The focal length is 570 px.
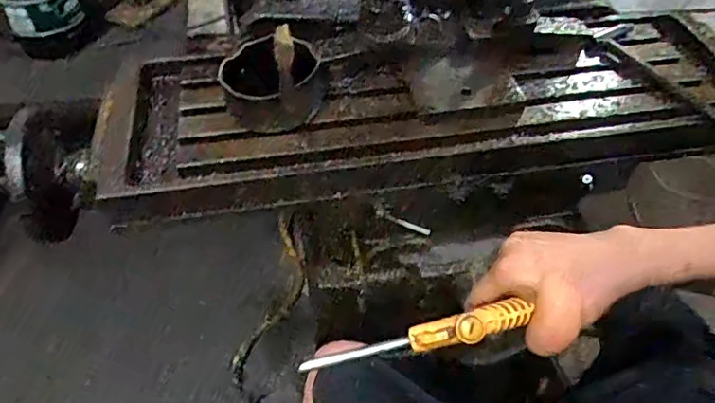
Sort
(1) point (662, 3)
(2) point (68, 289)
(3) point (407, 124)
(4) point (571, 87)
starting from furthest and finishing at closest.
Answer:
(1) point (662, 3) > (2) point (68, 289) > (4) point (571, 87) > (3) point (407, 124)

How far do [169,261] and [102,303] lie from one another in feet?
0.619

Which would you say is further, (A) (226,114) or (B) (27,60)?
(B) (27,60)

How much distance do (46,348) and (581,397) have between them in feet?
3.968

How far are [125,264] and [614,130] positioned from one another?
1.105 m

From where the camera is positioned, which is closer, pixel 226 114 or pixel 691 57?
pixel 226 114

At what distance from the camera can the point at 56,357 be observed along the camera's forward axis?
135.2 centimetres

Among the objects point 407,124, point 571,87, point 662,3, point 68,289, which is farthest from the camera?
point 662,3

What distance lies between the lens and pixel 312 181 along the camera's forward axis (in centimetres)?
62.0

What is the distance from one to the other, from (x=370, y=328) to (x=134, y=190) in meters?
0.391

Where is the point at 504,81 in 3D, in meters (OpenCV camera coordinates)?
(0.180, -0.147, 0.678)

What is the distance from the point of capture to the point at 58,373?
4.425 feet

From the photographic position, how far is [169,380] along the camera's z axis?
1366mm

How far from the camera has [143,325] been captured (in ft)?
4.443

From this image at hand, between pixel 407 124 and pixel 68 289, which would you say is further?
pixel 68 289

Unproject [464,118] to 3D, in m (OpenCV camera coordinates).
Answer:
(0.124, -0.097, 0.646)

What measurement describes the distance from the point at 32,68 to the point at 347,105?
1128 millimetres

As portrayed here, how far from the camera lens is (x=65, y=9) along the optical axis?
137.4 cm

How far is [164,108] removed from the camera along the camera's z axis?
0.701 metres

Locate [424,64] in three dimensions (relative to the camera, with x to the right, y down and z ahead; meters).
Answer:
(0.084, -0.170, 0.692)

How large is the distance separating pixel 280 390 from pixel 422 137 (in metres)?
0.774

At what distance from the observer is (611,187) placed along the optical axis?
0.723m

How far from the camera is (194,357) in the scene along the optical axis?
137.0cm
